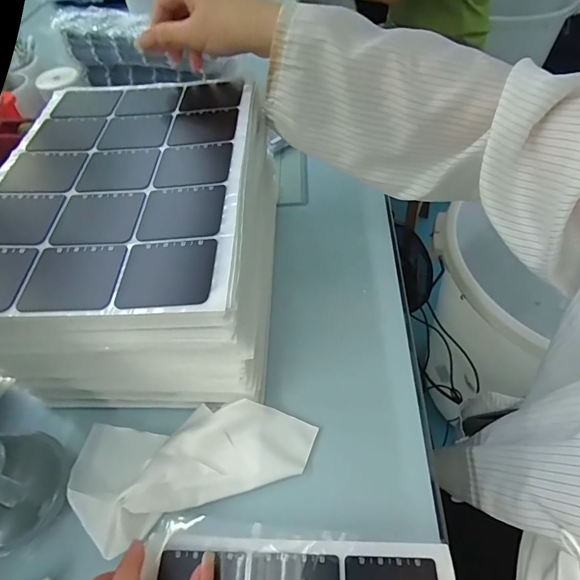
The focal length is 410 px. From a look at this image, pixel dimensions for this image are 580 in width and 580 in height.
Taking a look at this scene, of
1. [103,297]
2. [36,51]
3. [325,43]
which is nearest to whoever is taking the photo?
[103,297]

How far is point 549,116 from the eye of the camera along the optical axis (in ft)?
0.978

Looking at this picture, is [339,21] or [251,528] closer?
[251,528]

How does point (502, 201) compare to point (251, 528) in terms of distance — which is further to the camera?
point (502, 201)

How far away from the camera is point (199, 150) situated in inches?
12.78

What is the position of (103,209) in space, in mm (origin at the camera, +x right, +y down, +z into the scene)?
(-131, -56, 285)

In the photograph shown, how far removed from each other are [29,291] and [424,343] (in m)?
0.665

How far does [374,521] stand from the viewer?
28.1 cm

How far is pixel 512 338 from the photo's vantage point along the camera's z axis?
2.030 feet

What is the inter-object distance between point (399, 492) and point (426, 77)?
31.9cm

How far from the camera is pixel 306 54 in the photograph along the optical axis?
1.058 feet

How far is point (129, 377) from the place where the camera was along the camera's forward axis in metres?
0.309

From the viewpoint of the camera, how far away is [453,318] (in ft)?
2.415

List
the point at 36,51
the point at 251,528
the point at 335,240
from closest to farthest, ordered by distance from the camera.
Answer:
the point at 251,528, the point at 335,240, the point at 36,51

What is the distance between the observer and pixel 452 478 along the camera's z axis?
394mm

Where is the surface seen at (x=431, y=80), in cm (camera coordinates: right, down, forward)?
(11.2, -16.6, 32.2)

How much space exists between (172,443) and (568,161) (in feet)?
1.133

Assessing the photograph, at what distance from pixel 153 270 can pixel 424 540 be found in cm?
24.3

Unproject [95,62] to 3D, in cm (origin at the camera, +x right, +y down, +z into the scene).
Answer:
(-30.3, -35.5, 63.3)

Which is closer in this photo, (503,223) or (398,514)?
(398,514)

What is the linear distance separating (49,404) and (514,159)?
16.84 inches

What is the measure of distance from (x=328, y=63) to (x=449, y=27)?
866 mm

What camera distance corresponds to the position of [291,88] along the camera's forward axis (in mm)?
342
